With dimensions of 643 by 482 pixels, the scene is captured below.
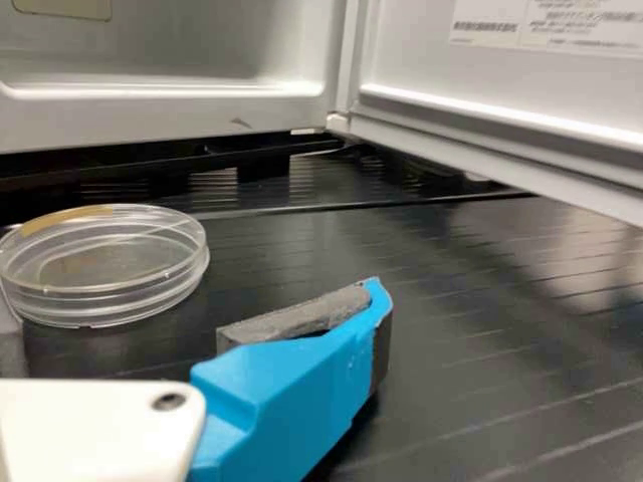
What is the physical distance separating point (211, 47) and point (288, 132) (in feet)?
0.668

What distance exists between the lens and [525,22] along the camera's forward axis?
0.920ft

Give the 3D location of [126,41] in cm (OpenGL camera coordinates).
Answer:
(-23.5, 23.9, -55.7)

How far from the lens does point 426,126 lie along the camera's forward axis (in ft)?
1.189

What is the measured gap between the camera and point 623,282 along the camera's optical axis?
0.262 meters

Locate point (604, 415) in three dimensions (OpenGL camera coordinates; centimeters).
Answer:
(10.3, -6.4, -16.3)

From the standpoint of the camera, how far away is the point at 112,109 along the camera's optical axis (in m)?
0.298

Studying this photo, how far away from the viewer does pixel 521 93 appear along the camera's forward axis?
0.292 m

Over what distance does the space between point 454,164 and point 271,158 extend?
0.527 ft

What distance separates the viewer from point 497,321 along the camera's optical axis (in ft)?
0.706

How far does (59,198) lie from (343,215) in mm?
198

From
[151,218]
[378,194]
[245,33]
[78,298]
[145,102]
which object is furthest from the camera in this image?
[245,33]

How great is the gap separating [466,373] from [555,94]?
0.189m

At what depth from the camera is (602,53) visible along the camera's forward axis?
0.814 feet

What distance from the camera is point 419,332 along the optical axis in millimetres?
202

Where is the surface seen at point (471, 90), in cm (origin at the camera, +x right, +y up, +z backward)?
(10.9, 10.4, -32.4)

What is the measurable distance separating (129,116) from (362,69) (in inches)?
8.06

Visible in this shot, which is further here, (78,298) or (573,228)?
(573,228)

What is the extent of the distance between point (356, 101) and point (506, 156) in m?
0.163

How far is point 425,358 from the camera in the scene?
0.185 meters

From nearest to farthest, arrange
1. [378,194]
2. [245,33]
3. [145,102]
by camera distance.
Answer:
1. [145,102]
2. [378,194]
3. [245,33]

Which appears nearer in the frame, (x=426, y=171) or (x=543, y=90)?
(x=543, y=90)

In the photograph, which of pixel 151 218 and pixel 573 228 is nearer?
pixel 151 218
